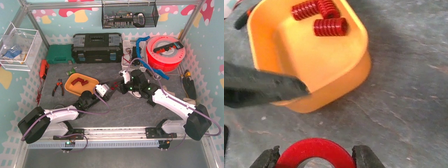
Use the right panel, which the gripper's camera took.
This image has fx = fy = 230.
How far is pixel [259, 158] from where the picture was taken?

The distance from the camera to pixel [259, 158] comes out to 7.7 centimetres.

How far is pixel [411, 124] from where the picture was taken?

The distance from the camera to pixel [411, 124] comes out to 28.6 centimetres.

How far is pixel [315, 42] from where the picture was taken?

The distance from the camera to pixel [315, 42] comes out to 40.4 centimetres.

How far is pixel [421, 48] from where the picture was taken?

The distance from the camera to pixel [421, 48] comes out to 32.6 centimetres.

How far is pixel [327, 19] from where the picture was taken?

The distance from the camera to pixel [327, 19] comes out to 38.2 centimetres.

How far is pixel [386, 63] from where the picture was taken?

The distance from the camera to pixel [386, 63] comes out to 33.5 centimetres.

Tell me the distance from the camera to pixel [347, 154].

In camera coordinates, pixel [347, 154] has a depth of 8.6 centimetres.

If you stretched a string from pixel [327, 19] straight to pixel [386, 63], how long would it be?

Measured point to point, pixel [327, 19] and pixel [386, 63] are 12.5 centimetres apart.

